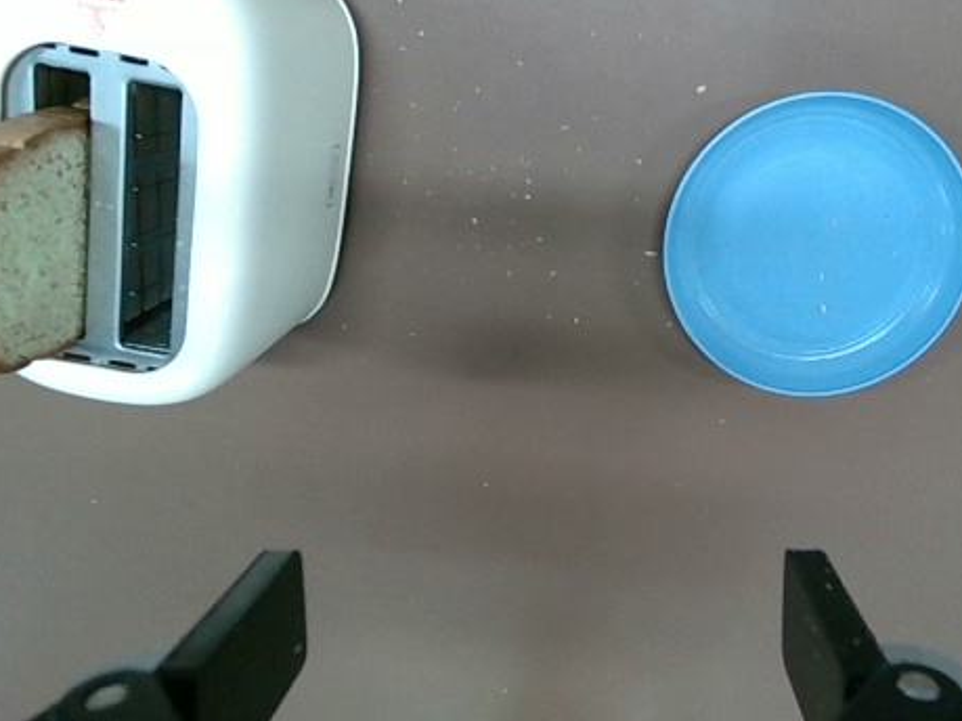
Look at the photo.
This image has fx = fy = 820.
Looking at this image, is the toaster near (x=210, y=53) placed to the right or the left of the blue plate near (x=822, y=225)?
left
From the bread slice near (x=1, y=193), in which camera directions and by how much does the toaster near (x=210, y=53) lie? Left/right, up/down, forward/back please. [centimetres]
right: 6.6; up: 6.5; forward: 3.7
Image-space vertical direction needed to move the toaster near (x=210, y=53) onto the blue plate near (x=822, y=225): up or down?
down
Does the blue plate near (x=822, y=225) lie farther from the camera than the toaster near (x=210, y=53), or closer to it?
farther
